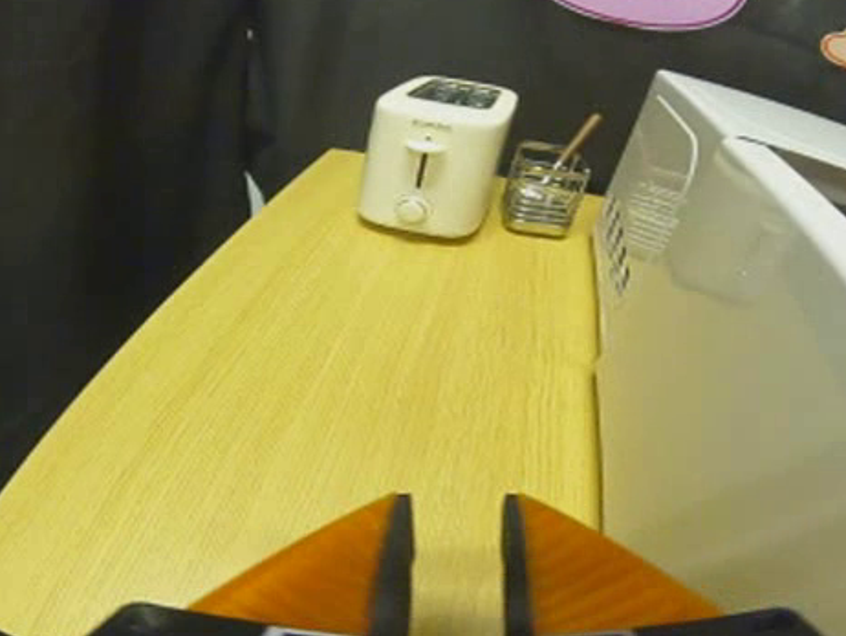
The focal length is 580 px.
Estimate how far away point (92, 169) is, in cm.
48.3
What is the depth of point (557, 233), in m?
0.626
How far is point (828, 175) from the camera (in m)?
0.302
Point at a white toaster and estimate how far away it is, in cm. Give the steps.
Location: (438, 127)
Edges: (367, 139), (499, 169)
Apparent size = sqrt((499 - 367)^2 + (169 - 139)^2) = 135 px
Actual size: about 12.9 cm
Distance = focal length * actual size / apparent size = 580 * 12.9 / 135 = 55.4 cm
